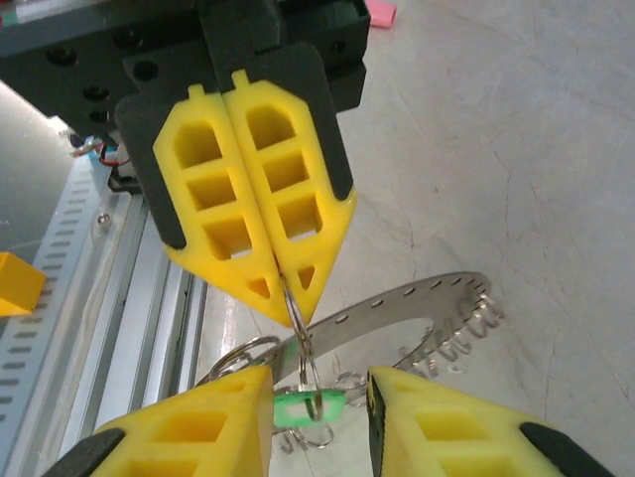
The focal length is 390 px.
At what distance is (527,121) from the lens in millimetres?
331

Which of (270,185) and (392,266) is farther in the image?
(392,266)

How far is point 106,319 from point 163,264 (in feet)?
0.18

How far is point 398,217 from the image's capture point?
29.6 centimetres

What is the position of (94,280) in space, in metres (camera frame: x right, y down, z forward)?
(-0.167, 0.031, 0.297)

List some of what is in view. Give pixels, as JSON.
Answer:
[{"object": "green-headed key", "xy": [303, 407]}, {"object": "keyring", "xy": [398, 303]}]

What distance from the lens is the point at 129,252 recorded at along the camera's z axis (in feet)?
1.01

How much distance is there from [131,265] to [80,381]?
0.09m

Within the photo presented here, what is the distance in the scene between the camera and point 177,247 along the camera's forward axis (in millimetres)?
96

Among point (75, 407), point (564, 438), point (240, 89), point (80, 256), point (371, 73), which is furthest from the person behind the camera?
point (371, 73)

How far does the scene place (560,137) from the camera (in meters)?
0.32

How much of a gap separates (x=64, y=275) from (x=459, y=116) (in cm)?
35.4

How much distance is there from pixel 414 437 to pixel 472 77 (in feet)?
1.26

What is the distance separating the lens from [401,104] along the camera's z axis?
35.9 centimetres

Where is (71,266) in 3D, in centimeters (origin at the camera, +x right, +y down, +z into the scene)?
(-19.1, 2.1, 30.6)

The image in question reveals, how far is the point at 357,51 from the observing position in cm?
12.7

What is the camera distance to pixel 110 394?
0.828 ft

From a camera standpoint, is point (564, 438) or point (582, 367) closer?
point (564, 438)
